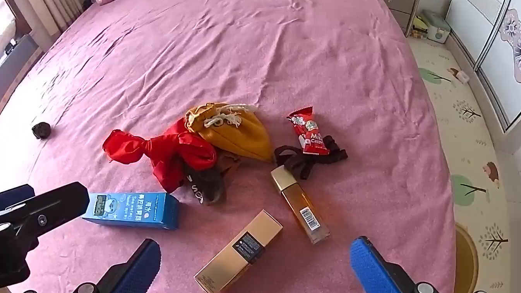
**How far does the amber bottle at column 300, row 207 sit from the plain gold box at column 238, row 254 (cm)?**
That's roughly 10.0 centimetres.

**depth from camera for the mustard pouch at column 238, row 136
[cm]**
33.5 centimetres, roughly.

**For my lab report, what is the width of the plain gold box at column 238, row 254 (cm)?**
My estimate is 3.8 centimetres.

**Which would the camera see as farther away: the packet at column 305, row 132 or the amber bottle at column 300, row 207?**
That would be the packet.

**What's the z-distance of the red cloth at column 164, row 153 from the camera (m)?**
Its depth is about 0.305 metres.

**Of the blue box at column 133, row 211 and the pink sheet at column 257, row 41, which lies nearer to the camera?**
The blue box is in front.

